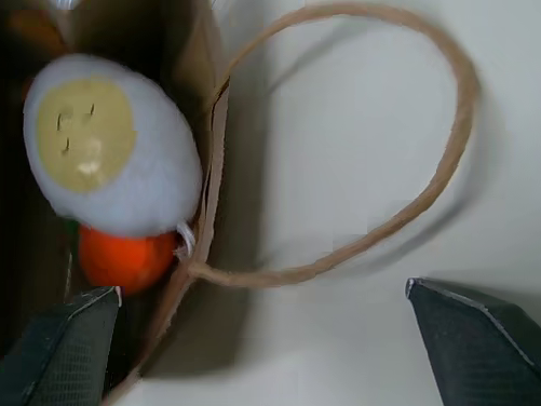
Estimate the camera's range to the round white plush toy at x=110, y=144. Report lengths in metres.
About 0.132 meters.
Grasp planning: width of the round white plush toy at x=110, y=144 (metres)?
About 0.065 meters.
